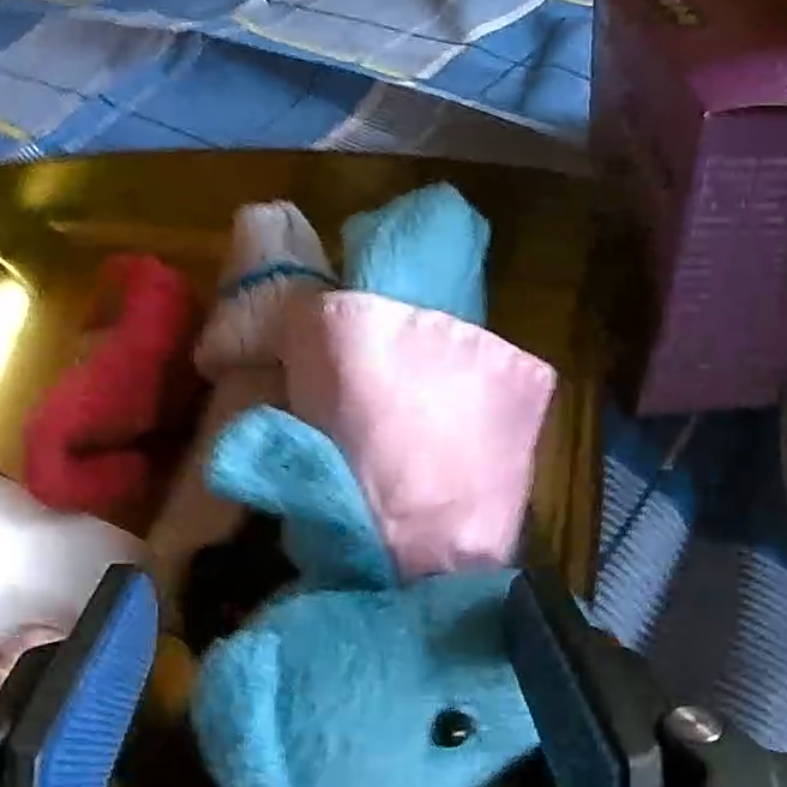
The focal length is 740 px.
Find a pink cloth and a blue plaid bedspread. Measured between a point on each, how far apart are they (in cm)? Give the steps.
Pink cloth: pixel (436, 412), depth ≈ 14.7 cm
Blue plaid bedspread: pixel (335, 5), depth ≈ 45.5 cm
Gap in the image plane ≈ 26.2 cm
Depth gap = 45.5 - 14.7 = 30.8 cm
Total distance = √(gap in the image plane² + depth gap²) = √(26.2² + 30.8²) = 40.4 cm
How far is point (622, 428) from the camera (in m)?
0.224
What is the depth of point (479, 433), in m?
0.149
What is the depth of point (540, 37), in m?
0.394
